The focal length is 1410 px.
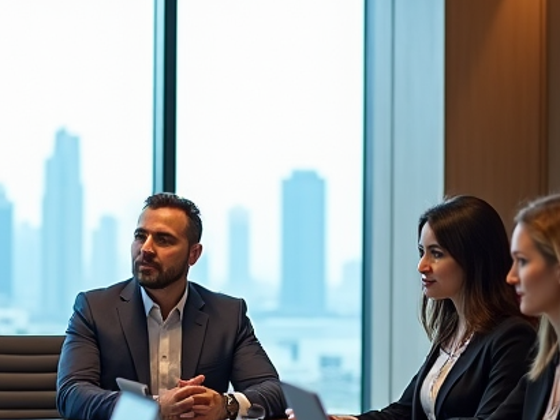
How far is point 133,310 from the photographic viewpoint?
15.8ft

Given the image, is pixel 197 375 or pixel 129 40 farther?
pixel 129 40

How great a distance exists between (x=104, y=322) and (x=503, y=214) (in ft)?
9.21

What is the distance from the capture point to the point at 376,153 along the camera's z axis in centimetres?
767

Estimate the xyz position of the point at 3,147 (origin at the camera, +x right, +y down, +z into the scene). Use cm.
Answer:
(-140, -32, 708)

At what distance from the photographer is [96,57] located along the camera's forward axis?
7.23m

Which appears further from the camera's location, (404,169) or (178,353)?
(404,169)

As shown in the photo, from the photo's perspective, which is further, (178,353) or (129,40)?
(129,40)

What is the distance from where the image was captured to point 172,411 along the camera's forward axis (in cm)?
421

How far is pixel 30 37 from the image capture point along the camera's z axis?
711cm

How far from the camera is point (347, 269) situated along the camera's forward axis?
774cm

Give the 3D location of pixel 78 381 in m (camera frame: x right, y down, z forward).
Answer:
(-0.67, 0.57, 4.64)

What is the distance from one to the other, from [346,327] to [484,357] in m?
3.76

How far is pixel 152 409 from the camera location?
7.34 feet

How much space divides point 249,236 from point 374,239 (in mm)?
691

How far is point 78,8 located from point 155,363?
9.29 feet

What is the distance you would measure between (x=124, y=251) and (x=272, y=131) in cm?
104

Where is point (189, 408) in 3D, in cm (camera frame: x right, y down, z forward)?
(-28, 60, 425)

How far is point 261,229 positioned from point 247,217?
107mm

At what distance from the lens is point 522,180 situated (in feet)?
23.1

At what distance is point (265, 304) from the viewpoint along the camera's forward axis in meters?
7.61
